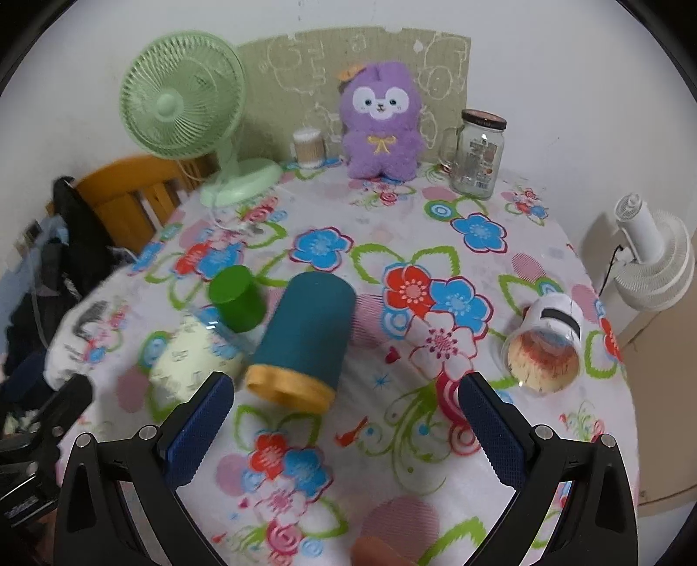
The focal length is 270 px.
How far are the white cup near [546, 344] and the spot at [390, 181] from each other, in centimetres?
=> Straight line: 35.0 cm.
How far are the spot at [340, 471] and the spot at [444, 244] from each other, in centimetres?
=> Straight line: 27.4 cm.
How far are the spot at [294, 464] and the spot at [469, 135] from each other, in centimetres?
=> Straight line: 45.2 cm.
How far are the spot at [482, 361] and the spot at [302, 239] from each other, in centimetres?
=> Straight line: 25.3 cm.
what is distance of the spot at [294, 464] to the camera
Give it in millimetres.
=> Estimated at 174 mm.
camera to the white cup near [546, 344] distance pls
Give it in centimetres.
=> It's roughly 21.2 cm from the lens.
